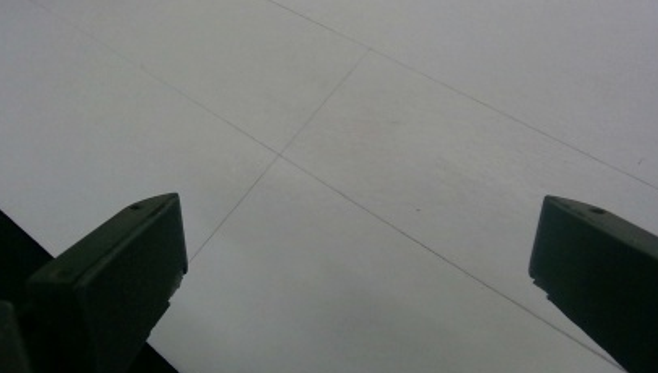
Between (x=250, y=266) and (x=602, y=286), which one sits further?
(x=250, y=266)

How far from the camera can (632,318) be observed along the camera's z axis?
65mm

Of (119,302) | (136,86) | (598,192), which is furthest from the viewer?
(136,86)

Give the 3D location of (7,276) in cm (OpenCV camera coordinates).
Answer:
(-15.9, 4.5, 17.0)

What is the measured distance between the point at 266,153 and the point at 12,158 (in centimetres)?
14.6

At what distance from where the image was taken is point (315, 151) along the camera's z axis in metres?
0.194

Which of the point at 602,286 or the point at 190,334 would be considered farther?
the point at 190,334

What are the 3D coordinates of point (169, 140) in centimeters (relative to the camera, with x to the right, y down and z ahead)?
(-9.1, -2.6, 19.9)

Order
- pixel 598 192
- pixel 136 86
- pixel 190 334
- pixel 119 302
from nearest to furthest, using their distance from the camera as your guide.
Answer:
pixel 119 302
pixel 190 334
pixel 598 192
pixel 136 86

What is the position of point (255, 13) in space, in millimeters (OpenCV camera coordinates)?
(-50, -117, 238)

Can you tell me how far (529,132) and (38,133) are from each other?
28.2 cm

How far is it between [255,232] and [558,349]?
0.146 meters

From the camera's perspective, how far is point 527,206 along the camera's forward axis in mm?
179

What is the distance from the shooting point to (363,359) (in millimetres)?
153

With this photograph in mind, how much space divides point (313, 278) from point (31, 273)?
0.139 metres

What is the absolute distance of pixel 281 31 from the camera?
231mm

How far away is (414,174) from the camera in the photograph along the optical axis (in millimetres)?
187

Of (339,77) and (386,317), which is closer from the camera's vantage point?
(386,317)

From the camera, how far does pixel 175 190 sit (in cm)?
18.7

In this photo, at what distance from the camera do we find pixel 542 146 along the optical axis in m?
0.192

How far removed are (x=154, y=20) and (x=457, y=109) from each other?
208mm

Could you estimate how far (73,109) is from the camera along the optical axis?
0.209 m

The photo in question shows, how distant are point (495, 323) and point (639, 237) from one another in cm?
10.3
